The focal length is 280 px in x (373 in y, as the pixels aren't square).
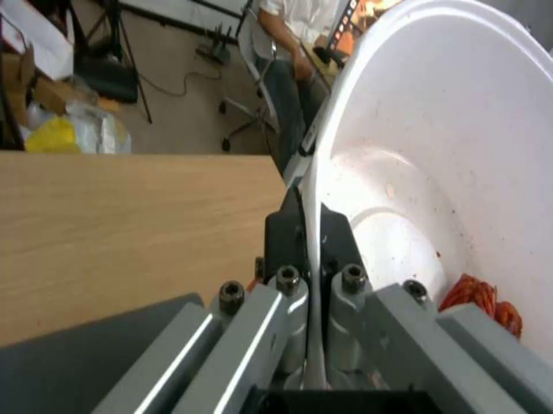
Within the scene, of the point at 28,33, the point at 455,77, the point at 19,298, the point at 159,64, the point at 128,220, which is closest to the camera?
the point at 455,77

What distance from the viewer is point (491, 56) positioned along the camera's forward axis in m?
0.182

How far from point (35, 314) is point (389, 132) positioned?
0.462 metres

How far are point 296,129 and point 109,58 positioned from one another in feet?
4.259

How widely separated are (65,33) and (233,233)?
176.0cm

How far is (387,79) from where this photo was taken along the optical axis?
0.187 meters

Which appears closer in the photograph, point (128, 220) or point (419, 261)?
point (419, 261)

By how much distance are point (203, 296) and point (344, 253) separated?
425mm

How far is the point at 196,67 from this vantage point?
2499 millimetres

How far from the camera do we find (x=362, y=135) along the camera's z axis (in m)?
0.213

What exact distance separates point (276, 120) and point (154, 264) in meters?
1.448

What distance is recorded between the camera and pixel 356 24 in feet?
3.867

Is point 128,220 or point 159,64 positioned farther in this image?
point 159,64

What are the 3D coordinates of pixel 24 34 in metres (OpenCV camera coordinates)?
(-1.188, -0.612, 1.301)

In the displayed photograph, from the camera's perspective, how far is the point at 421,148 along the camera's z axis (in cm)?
22.4

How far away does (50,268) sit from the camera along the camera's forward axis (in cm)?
40.4

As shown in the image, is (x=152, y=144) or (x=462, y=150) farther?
(x=152, y=144)

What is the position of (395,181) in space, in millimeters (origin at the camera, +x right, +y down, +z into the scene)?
(97, -16, 226)

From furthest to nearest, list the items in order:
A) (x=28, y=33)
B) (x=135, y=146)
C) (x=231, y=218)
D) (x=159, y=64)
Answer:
(x=159, y=64)
(x=135, y=146)
(x=28, y=33)
(x=231, y=218)

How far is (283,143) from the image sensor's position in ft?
5.925

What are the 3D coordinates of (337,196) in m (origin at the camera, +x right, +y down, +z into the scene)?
(0.045, -0.006, 0.207)

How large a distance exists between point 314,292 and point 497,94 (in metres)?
0.185

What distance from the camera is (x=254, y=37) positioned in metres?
1.822
